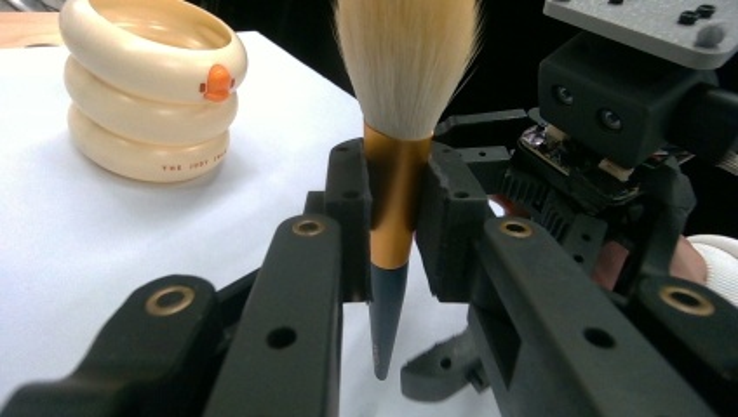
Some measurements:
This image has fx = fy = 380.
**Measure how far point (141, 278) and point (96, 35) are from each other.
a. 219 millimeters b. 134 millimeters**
b. 134 millimeters

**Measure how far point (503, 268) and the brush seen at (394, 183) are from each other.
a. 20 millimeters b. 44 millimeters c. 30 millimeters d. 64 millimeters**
b. 44 millimeters

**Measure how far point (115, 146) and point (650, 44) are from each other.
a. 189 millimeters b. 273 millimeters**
b. 273 millimeters

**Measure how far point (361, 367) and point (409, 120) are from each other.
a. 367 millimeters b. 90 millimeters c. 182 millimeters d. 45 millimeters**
c. 182 millimeters

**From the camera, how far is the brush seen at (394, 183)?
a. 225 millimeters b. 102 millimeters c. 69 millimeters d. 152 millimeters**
b. 102 millimeters

